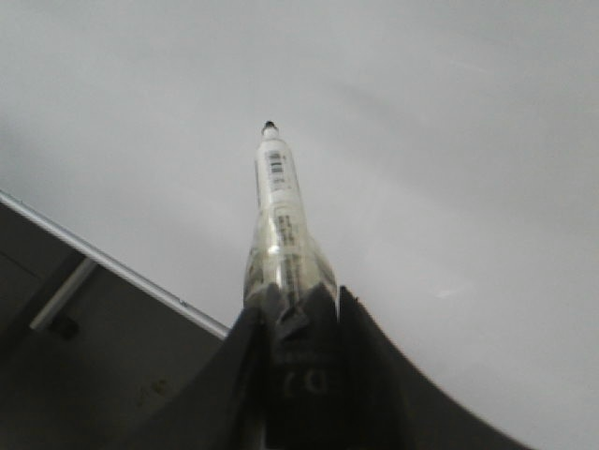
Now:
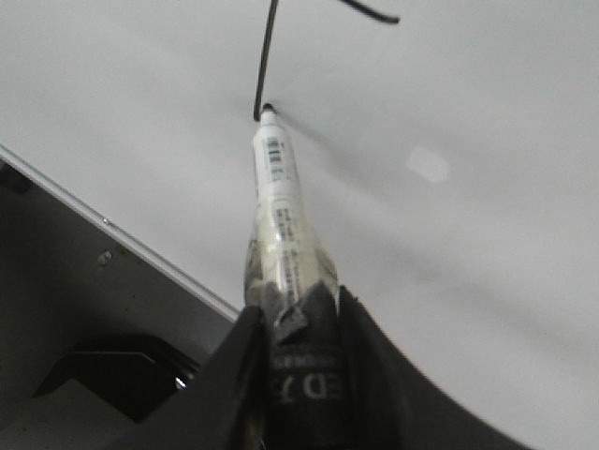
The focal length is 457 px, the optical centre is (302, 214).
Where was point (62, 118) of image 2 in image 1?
[163, 221]
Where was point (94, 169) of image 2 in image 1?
[180, 256]
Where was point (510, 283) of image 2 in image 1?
[457, 279]
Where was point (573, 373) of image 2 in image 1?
[514, 342]
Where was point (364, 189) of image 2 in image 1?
[362, 232]
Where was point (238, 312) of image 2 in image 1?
hidden
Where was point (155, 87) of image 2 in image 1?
[232, 189]
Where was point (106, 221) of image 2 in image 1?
[181, 299]
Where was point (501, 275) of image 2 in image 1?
[451, 274]
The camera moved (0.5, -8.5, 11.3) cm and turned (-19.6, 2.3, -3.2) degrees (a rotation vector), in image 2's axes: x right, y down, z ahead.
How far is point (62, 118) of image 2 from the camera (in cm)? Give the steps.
In image 1: (163, 221)
Lens distortion: small
Corrected for the turn = (163, 221) rotated by (19.6, -2.3, 3.2) degrees = (138, 49)
Disparity in x = 138 - 62 = 76 px
Pixels from centre = 138 - 302 = -164 px
Depth = (focal length * move right - pixels from centre * move ahead) / disparity = (457 * 0.5 - (-164) * 11.3) / 76 = (228.5 - (-1853.2)) / 76 = 2081.7 / 76 = 27.4 cm
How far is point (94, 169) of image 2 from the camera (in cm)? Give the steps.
In image 1: (180, 256)
Lens distortion: small
Corrected for the turn = (180, 256) rotated by (19.6, -2.3, 3.2) degrees = (158, 89)
Disparity in y = 89 - 169 = -80 px
Pixels from centre = 89 - 214 = -125 px
Depth = (focal length * move down - pixels from centre * move ahead) / disparity = (457 * (-8.5) - (-125) * 11.3) / (-80) = (-3884.5 - (-1412.5)) / (-80) = -2472 / (-80) = 30.9 cm
